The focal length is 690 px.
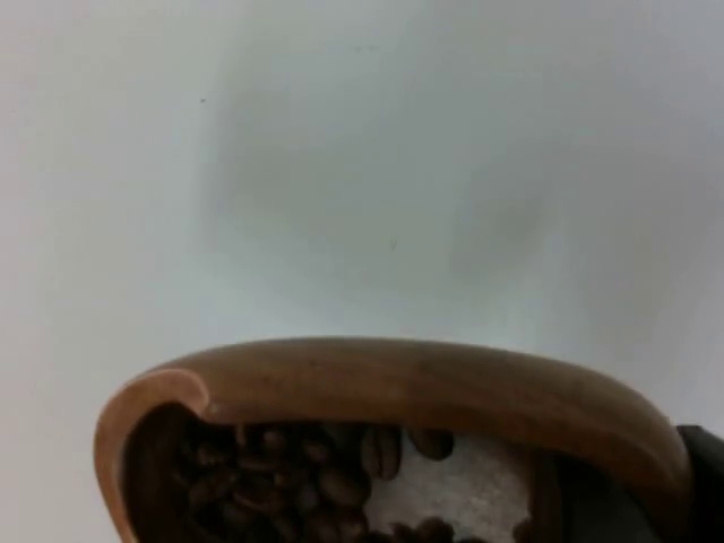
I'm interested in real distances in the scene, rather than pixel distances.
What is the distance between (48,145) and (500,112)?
127 millimetres

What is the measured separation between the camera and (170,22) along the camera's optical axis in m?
0.188

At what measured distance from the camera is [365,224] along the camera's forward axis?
19.8cm

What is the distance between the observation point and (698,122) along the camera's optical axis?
0.614ft

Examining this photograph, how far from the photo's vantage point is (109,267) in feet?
0.672

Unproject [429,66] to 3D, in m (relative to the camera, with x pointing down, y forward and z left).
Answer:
(-0.061, 0.187, -0.019)

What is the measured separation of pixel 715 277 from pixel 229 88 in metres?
0.146

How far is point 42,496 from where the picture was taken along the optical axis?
222 mm

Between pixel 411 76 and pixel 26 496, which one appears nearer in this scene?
pixel 411 76

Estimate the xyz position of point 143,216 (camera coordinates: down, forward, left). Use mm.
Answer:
(-22, 201, 63)

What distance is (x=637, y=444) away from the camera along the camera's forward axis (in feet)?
0.304

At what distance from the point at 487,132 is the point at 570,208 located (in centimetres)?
3.2

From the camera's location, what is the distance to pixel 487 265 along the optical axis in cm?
19.9

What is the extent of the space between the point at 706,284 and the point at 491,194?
0.217 ft

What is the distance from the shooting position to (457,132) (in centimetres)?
19.1

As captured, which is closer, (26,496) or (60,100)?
(60,100)

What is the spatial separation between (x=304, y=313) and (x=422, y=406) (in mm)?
114

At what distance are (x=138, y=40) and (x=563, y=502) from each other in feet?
0.535

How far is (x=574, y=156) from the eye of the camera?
0.191m

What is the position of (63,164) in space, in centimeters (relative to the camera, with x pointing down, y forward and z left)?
(-3.6, 19.9, 8.5)
